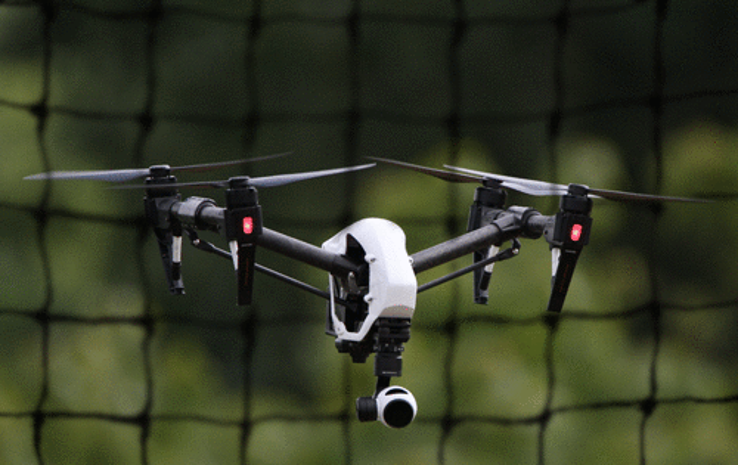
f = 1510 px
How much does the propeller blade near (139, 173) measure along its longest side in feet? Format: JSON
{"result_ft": 1.1}
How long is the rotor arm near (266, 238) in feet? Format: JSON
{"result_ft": 0.8}
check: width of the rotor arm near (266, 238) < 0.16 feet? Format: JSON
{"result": true}
